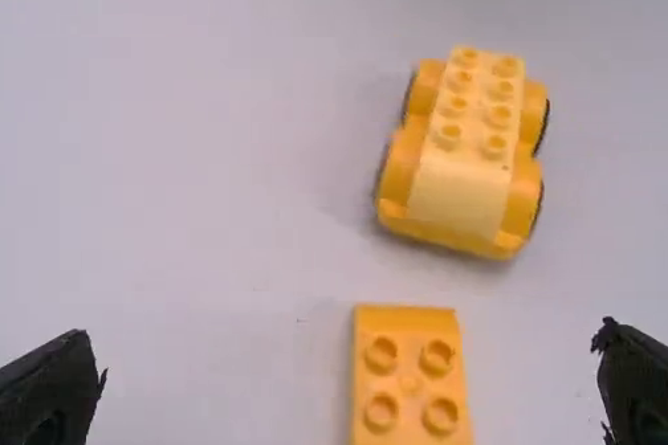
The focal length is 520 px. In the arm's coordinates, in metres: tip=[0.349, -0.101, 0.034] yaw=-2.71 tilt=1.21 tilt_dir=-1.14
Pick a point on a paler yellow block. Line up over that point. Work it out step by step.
Paler yellow block: pixel (412, 436)
Spot straight below the gripper: (351, 443)
Error right in the picture ≈ 0.016 m
Error up in the picture ≈ 0.001 m
Picture right, in the arm's axes = (cos(yaw), sin(yaw)) = (cos(-2.71), sin(-2.71)) = (-0.908, -0.418)
Picture up, in the arm's axes = (-sin(yaw), cos(yaw)) = (0.418, -0.908)
Move = error right · picture right + error up · picture up = 0.016 · (-0.908, -0.418) + 0.001 · (0.418, -0.908) = (-0.014, -0.008) m
Goal = tip + move = (0.349, -0.101) + (-0.014, -0.008) = (0.335, -0.109) m
Length of the move = √((-0.014)² + (-0.008)²) = 0.016 m
Lined up before moving (within 0.02 m)? 0.016 < 0.02, so yes
